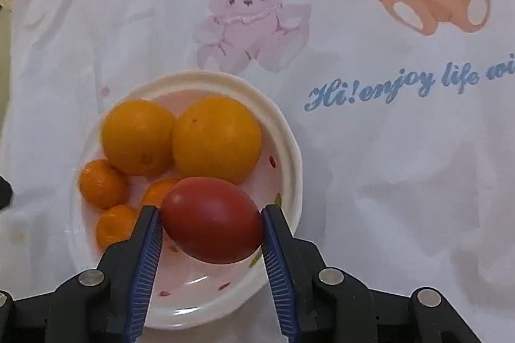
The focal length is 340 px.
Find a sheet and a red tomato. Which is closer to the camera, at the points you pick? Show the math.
Sheet: at (461, 66), depth ≈ 18.4 cm
Red tomato: at (211, 218), depth ≈ 10.7 cm
Comparison: 10.7 < 18.4
Closer to the camera: red tomato
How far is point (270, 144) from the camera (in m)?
0.23
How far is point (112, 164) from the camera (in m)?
0.25
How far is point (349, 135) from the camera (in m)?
0.21
